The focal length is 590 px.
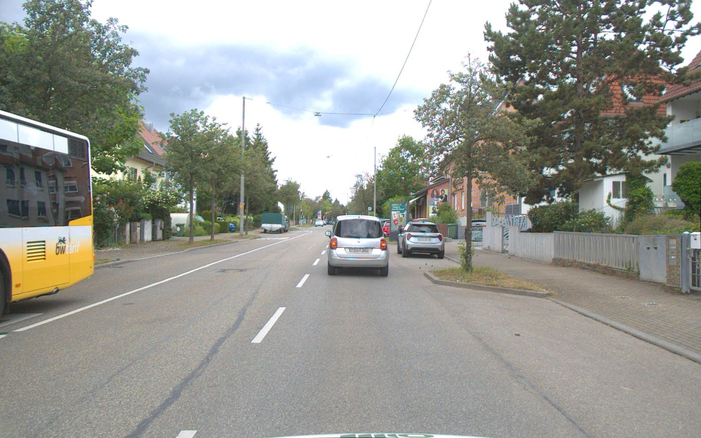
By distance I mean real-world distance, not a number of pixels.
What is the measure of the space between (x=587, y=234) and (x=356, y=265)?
282 inches

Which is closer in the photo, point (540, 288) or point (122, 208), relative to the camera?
point (540, 288)

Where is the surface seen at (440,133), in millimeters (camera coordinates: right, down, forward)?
(2312, -2127, 16108)

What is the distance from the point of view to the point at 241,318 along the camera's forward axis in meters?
9.13

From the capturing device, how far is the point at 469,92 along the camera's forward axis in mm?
15098

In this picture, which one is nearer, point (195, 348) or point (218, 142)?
point (195, 348)

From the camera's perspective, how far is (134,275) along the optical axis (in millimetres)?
16245

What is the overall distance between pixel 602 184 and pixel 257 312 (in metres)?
15.1

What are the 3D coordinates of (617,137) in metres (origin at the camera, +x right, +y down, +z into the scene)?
(9.80, -2.79, 22.09)

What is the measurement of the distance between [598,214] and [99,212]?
16008mm

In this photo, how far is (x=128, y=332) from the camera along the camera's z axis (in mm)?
7996

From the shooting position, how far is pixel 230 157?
116ft

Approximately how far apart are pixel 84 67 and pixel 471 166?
1024 centimetres

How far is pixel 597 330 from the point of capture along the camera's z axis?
8.81 meters

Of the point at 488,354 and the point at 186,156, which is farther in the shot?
the point at 186,156

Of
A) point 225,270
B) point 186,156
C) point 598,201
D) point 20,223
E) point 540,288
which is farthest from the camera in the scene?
point 186,156

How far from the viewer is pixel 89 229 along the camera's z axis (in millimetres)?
10583

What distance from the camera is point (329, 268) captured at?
18.3 meters

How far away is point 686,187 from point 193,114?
74.0 feet

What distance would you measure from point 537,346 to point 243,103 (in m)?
41.4

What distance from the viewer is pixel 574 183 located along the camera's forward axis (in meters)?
23.6

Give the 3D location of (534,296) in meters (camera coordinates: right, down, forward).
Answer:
(3.79, 1.64, 12.53)

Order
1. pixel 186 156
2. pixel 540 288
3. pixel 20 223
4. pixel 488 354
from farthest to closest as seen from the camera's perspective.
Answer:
pixel 186 156 > pixel 540 288 > pixel 20 223 > pixel 488 354
